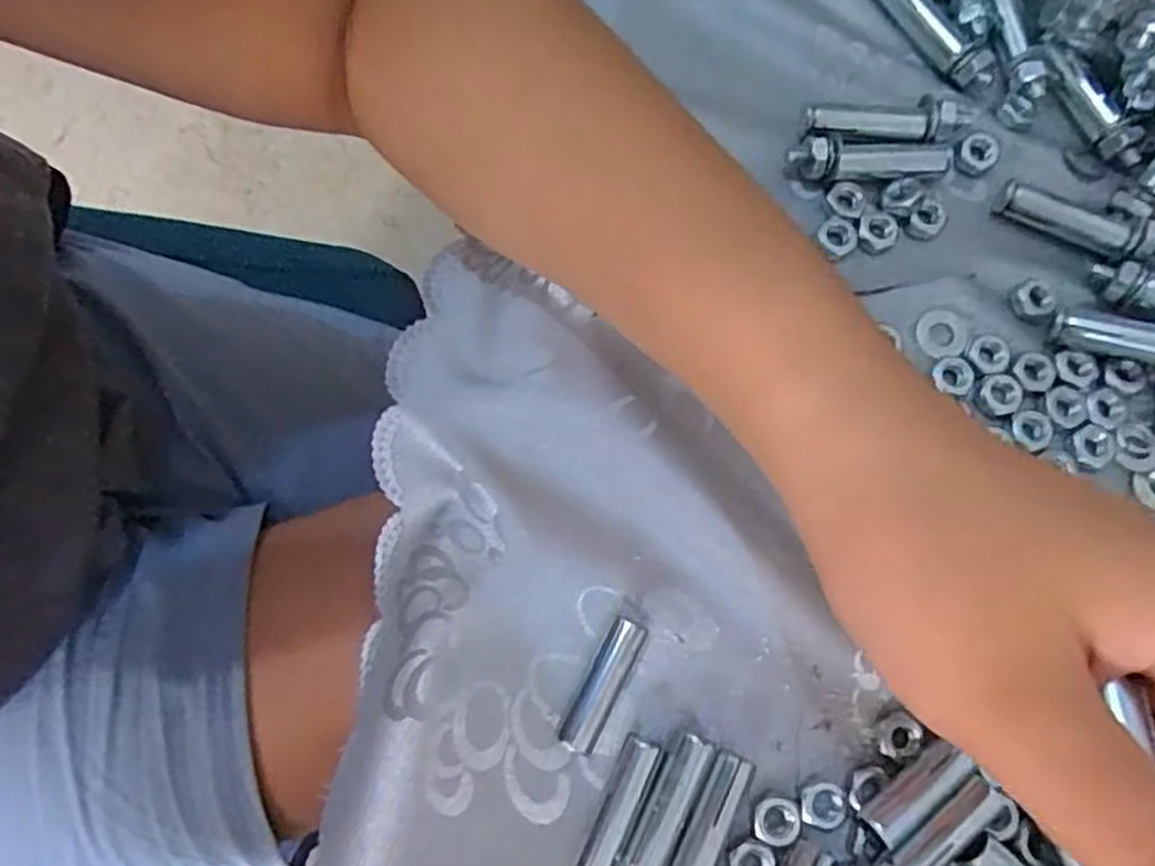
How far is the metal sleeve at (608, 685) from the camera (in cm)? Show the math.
Edges: (633, 620), (570, 750)
True size ≈ 4.1 cm
Size in the image = √((633 - 570)² + (750 - 620)²) = 144 px
Focal length ≈ 780 px
Depth = focal length · true size / size in the image = 780 · 4.1 / 144 = 22.2 cm
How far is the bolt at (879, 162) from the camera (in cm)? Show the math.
Edges: (787, 159), (952, 159)
True size ≈ 5.6 cm
Size in the image = 952 - 787 = 165 px
Depth = focal length · true size / size in the image = 780 · 5.6 / 165 = 26.5 cm
